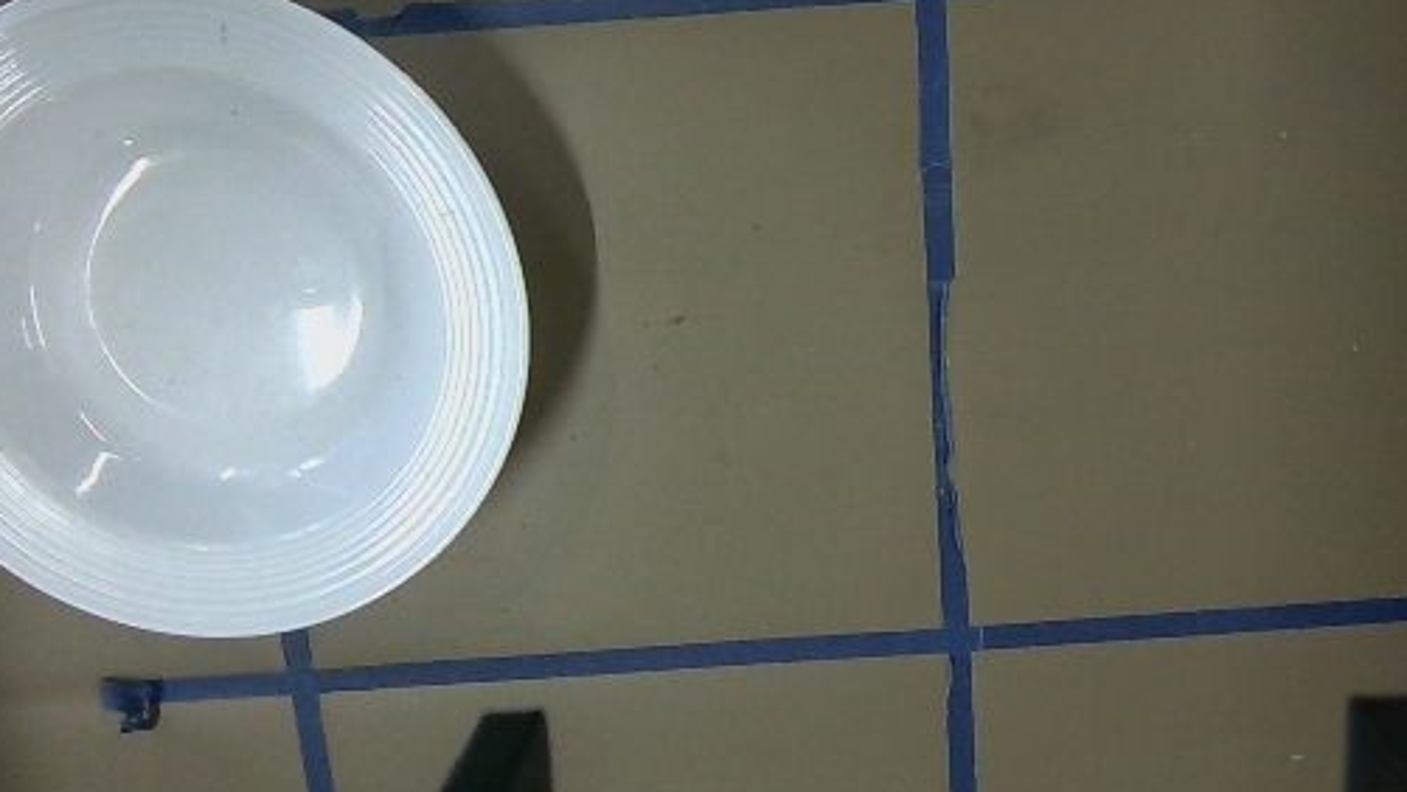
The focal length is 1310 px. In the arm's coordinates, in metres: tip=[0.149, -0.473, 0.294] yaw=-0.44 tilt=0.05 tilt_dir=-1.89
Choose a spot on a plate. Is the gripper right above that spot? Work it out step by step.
Plate: at (234, 346)
Spot straight below the gripper: (874, 293)
Offset right in the picture ≈ -0.222 m
Offset up in the picture ≈ -0.012 m
Picture right, in the arm's axes = (cos(yaw), sin(yaw)) = (cos(-0.44), sin(-0.44)) = (0.905, -0.426)
Picture up, in the arm's axes = (-sin(yaw), cos(yaw)) = (0.426, 0.905)
Move = offset right × picture right + offset up × picture up = -0.222 × (0.905, -0.426) + (-0.012) × (0.426, 0.905) = (-0.206, 0.084) m
Target = tip + move = (0.149, -0.473) + (-0.206, 0.084) = (-0.057, -0.389) m
Distance to move = √((-0.206)² + 0.084²) = 0.222 m
Lined up (within 0.02 m)? 0.222 ≥ 0.02, so no
